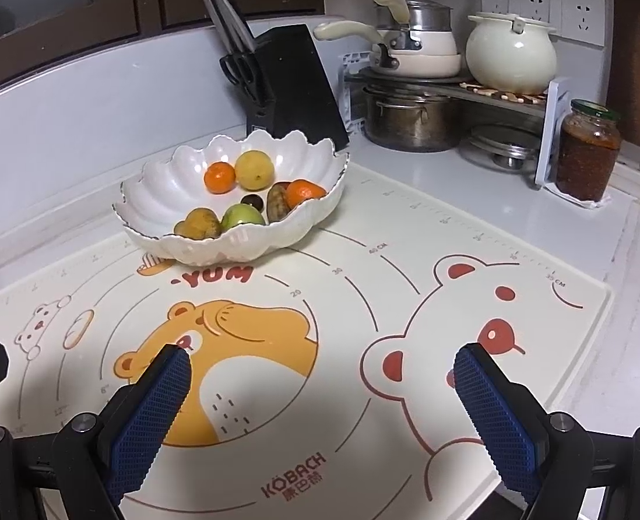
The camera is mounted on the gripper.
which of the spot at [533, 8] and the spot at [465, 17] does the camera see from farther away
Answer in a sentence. Between the spot at [533, 8] and the spot at [465, 17], the greater distance from the camera belongs to the spot at [465, 17].
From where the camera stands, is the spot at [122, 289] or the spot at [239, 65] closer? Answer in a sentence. Depth-wise, of the spot at [122, 289] and the spot at [239, 65], the nearer is the spot at [122, 289].
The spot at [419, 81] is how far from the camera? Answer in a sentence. The image puts the spot at [419, 81] at a depth of 53.4 cm.
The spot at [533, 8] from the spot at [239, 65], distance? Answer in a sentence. The distance from the spot at [533, 8] to the spot at [239, 65] is 53.8 cm.
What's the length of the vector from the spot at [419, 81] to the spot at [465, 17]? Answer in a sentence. The spot at [465, 17] lies at a distance from the spot at [419, 81] of about 23.5 cm.
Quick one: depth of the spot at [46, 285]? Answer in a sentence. In this image, the depth of the spot at [46, 285] is roughly 36.5 cm.
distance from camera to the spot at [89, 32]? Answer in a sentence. In camera coordinates, the spot at [89, 32] has a depth of 40.8 cm.
